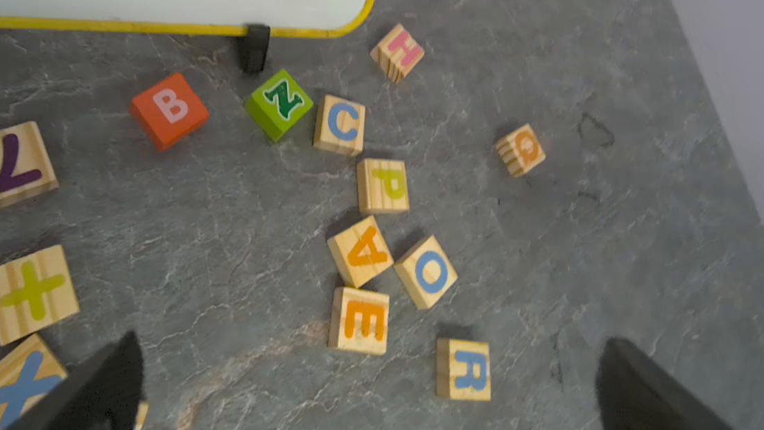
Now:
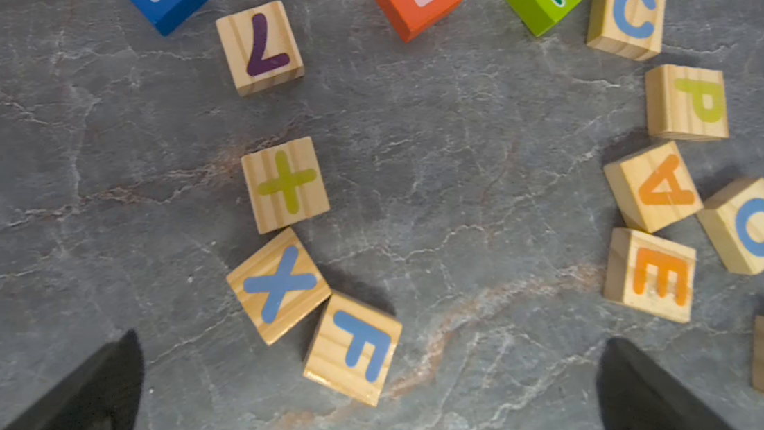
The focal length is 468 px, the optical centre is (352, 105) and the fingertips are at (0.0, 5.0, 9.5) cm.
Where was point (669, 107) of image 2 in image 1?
[368, 191]
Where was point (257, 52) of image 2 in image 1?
[6, 169]
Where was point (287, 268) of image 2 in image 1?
[29, 374]
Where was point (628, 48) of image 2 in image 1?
[341, 148]
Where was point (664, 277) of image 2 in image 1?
[367, 321]
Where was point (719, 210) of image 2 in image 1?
[404, 263]
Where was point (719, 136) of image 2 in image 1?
[403, 209]
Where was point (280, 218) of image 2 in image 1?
[24, 327]
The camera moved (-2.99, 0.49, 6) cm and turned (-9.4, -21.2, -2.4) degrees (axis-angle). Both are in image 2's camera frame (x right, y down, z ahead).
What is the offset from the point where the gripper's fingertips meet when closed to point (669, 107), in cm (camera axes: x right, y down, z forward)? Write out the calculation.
Match in image 1: (368, 191)
Lens distortion: small
Corrected for the turn = (368, 191) rotated by (9.4, 21.2, 2.4) degrees = (548, 121)
Shift in x = 548 - 669 = -121 px
Pixels from centre = 548 - 352 = 196 px
Depth = (focal length * move right - pixels from centre * move ahead) / shift = (468 * (-2.99) - 196 * 6) / (-121) = (-1399.32 - 1176) / (-121) = -2575.32 / (-121) = 21.3 cm
Right of the camera = (x - centre x) * depth / focal length = (669 - 352) * 21.3 / 468 = 14.4 cm
Down from the camera = (y - centre y) * depth / focal length = (107 - 105) * 21.3 / 468 = 0.1 cm
Offset = (right, down, depth) - fingertips = (14.4, 0.1, 21.3) - (0.0, 5.0, 9.5) = (14.4, -4.9, 11.8) cm
Between the fingers? no
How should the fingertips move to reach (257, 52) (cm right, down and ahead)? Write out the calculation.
Match in image 1: (6, 169)
Lens distortion: small
Corrected for the turn = (6, 169) rotated by (9.4, 21.2, 2.4) degrees = (225, 78)
Shift in x = 225 - 257 = -32 px
Pixels from centre = 225 - 352 = -127 px
Depth = (focal length * move right - pixels from centre * move ahead) / shift = (468 * (-2.99) - (-127) * 6) / (-32) = (-1399.32 - (-762)) / (-32) = -637.32 / (-32) = 19.9 cm
Right of the camera ≈ -4.0 cm
Down from the camera ≈ -2.1 cm
Offset = (right, down, depth) - fingertips = (-4.0, -2.1, 19.9) - (0.0, 5.0, 9.5) = (-4.0, -7.1, 10.4) cm
Between the fingers? no
